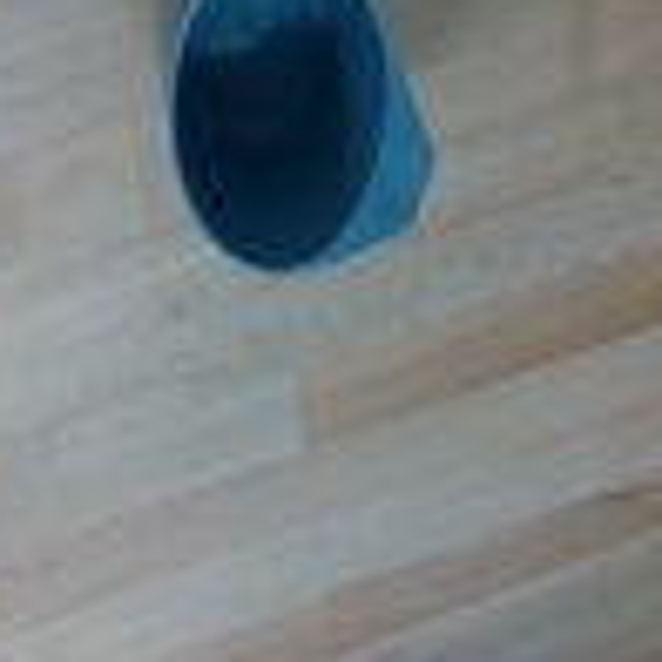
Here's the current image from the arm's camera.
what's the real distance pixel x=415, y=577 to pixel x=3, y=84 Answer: 0.293 metres
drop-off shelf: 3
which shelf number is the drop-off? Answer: the drop-off is shelf 3.
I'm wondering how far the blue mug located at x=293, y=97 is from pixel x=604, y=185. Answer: 0.167 metres
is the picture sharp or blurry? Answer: pretty blurry
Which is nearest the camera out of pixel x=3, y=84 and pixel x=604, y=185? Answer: Pixel x=3, y=84
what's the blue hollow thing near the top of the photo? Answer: a cup or mug
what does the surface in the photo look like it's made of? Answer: light wood strips
